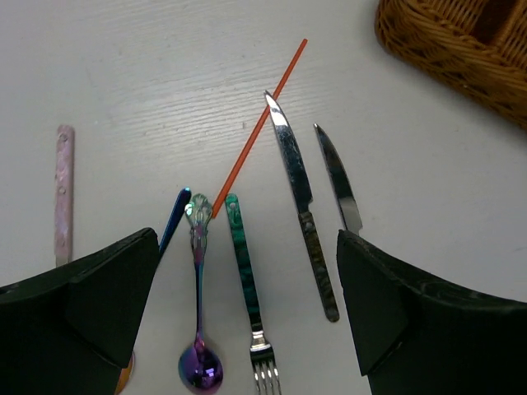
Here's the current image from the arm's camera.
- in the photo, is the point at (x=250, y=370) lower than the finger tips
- Yes
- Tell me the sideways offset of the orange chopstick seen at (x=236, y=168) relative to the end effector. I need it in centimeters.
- Left: 1.5 cm
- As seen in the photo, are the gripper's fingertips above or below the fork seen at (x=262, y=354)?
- Above
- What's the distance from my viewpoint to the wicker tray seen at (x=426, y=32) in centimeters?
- 25.9 cm
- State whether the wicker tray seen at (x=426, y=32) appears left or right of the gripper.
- Right
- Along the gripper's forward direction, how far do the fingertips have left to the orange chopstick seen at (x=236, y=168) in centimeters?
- 13.4 cm
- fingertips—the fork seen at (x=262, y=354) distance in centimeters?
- 22.1 cm
